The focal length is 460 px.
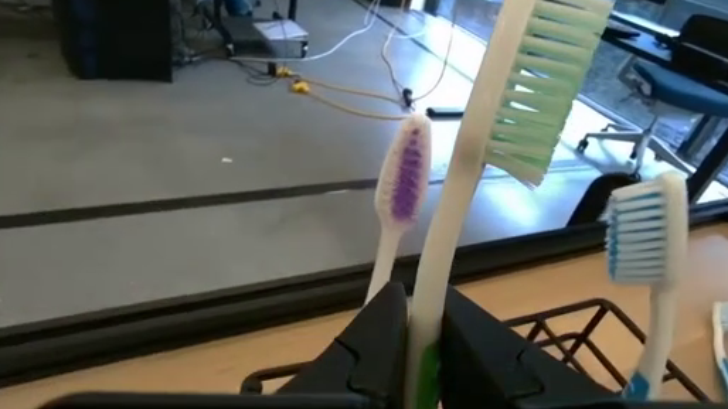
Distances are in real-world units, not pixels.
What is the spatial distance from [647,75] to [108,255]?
2.79 metres

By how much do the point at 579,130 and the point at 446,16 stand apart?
228.9 cm

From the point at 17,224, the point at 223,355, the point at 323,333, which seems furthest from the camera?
the point at 17,224

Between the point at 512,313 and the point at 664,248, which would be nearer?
the point at 664,248

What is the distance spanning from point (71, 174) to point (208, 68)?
1.27 meters

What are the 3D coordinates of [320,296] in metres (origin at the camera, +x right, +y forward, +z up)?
(-0.026, 0.277, -0.056)

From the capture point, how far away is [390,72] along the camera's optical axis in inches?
131.78

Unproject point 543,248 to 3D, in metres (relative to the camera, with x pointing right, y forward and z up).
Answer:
(0.146, 0.369, -0.036)

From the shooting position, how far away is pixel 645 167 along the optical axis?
2905 mm

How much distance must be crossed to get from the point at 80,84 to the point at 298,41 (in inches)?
54.92

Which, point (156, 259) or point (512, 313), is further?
point (156, 259)

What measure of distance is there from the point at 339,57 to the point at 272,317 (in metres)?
3.34

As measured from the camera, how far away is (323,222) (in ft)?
5.71

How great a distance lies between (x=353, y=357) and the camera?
0.07m

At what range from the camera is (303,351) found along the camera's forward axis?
25.8cm

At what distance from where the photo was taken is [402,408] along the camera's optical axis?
0.283 feet

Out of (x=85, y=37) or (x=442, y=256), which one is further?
(x=85, y=37)

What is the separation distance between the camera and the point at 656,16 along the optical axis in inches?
118.09

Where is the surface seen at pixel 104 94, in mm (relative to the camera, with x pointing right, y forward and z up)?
(-1241, 2222, 525)

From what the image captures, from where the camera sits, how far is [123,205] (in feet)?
5.22

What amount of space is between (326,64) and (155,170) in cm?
175.6

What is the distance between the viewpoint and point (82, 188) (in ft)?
5.33

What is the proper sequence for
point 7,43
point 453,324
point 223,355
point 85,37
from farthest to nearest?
1. point 7,43
2. point 85,37
3. point 223,355
4. point 453,324
